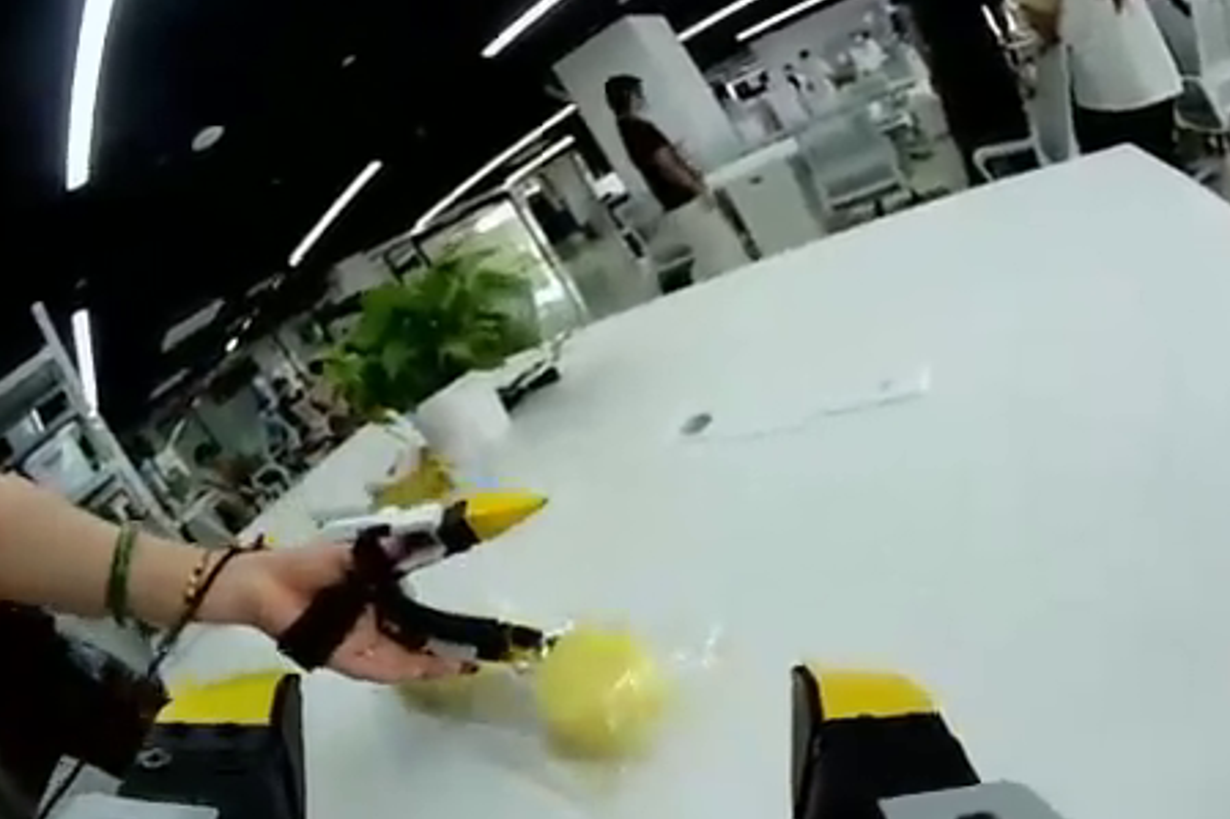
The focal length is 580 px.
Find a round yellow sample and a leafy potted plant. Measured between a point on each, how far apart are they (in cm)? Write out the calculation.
Round yellow sample: pixel (601, 686), depth ≈ 30.4 cm
Leafy potted plant: pixel (442, 324), depth ≈ 87.3 cm
Gap across the image ≈ 35.8 cm
Depth gap = 87.3 - 30.4 = 56.9 cm
Straight-line distance = √(gap across the image² + depth gap²) = √(35.8² + 56.9²) = 67.2 cm
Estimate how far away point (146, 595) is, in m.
0.310
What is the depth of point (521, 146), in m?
5.689
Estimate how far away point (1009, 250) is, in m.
0.498
